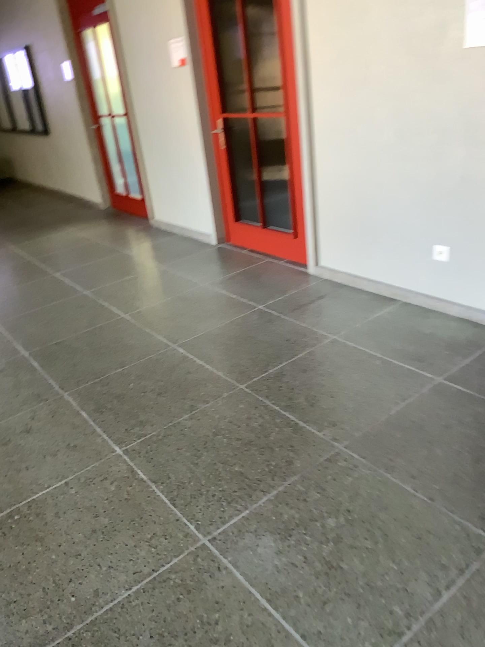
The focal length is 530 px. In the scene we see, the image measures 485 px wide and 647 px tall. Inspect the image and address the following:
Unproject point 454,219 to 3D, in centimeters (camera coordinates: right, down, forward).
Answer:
(117, -53, 293)

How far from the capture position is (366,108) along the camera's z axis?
3145 millimetres

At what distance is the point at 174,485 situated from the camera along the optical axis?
2121 millimetres

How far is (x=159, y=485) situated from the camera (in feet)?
6.99

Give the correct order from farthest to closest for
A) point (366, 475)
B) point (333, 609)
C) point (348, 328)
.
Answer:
point (348, 328)
point (366, 475)
point (333, 609)

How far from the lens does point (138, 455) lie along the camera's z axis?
7.59 ft

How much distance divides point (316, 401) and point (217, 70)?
3.13 meters

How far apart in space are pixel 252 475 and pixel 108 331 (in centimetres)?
173

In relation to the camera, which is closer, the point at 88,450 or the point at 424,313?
the point at 88,450

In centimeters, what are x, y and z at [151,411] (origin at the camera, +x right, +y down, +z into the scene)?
(-44, 46, 260)

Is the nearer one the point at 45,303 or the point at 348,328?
the point at 348,328

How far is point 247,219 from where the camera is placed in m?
4.55

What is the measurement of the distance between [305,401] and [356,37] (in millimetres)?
2084

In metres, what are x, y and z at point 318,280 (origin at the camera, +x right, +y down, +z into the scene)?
(0.55, -0.26, 3.83)

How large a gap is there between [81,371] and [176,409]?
0.77 m

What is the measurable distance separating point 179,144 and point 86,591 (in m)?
4.02

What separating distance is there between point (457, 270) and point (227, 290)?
1569 millimetres

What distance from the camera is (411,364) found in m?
2.69

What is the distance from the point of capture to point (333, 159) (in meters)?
3.50

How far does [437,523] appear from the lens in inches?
70.8

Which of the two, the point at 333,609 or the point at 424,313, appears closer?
the point at 333,609

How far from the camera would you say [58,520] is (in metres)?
2.02

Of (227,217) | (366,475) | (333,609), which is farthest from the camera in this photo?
(227,217)
